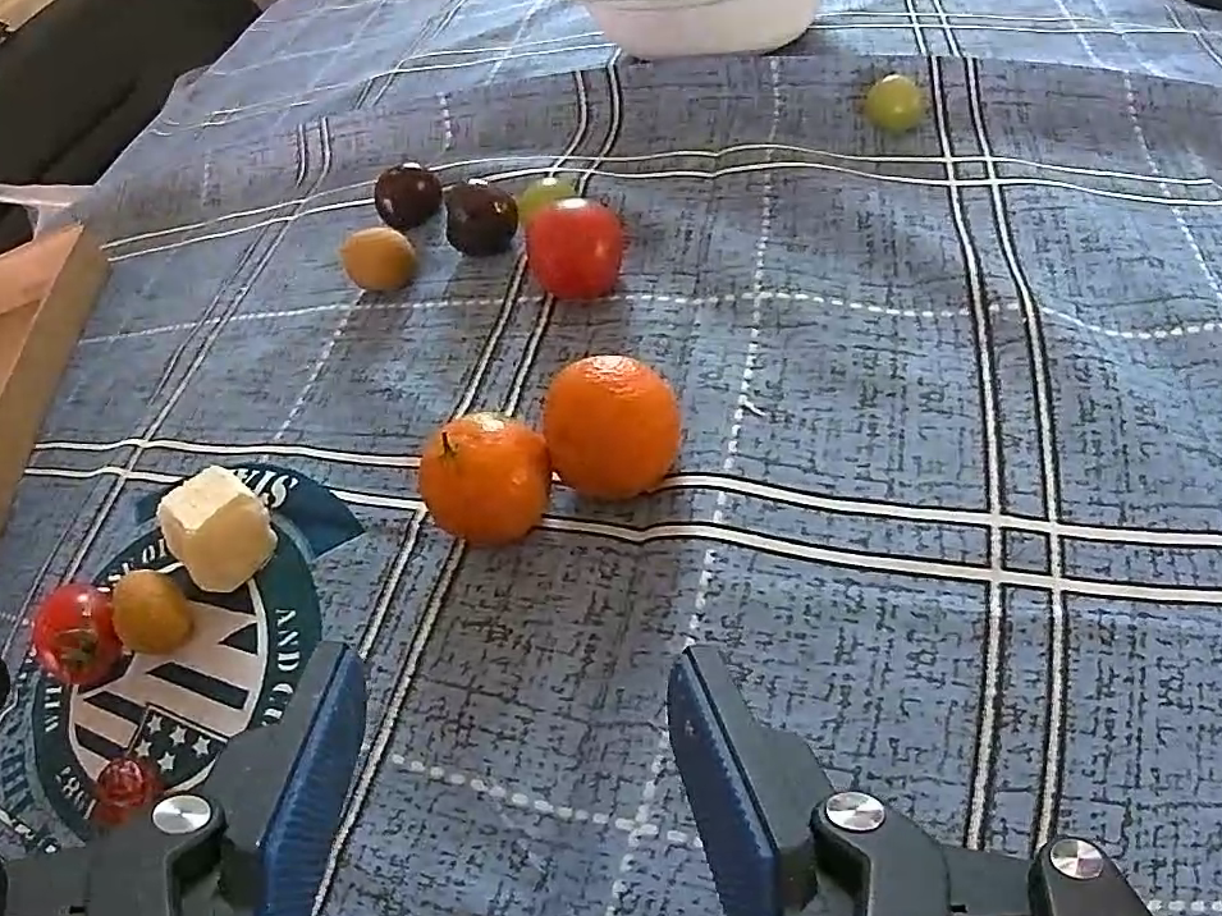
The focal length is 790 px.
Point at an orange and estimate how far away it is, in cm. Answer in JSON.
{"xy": [608, 418], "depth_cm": 18.9}
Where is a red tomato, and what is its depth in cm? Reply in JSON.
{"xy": [572, 239], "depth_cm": 24.4}
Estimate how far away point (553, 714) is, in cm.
17.6
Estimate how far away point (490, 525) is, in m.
0.198
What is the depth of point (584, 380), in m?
0.194
